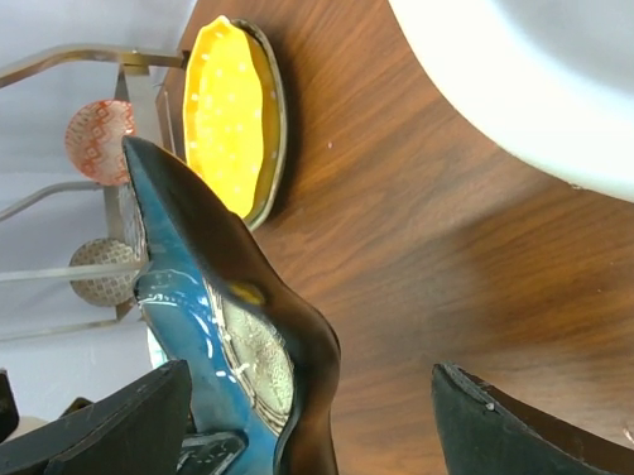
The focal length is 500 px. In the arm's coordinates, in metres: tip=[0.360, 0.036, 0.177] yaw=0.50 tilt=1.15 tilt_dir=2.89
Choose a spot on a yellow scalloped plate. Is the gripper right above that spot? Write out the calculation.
Yellow scalloped plate: at (222, 104)
Spot straight below the gripper: (605, 307)
Error right in the image ≈ -0.372 m
Error up in the image ≈ 0.145 m
Image right, in the arm's axes = (cos(yaw), sin(yaw)) = (cos(0.50), sin(0.50)) = (0.878, 0.479)
Image up, in the arm's axes = (-sin(yaw), cos(yaw)) = (-0.479, 0.878)
Move = error right · image right + error up · image up = -0.372 · (0.878, 0.479) + 0.145 · (-0.479, 0.878) = (-0.396, -0.051) m
New position = tip + move = (0.360, 0.036) + (-0.396, -0.051) = (-0.036, -0.015) m
Length of the move = √((-0.396)² + (-0.051)²) = 0.399 m
Lined up (within 0.02 m)? 0.399 ≥ 0.02, so no
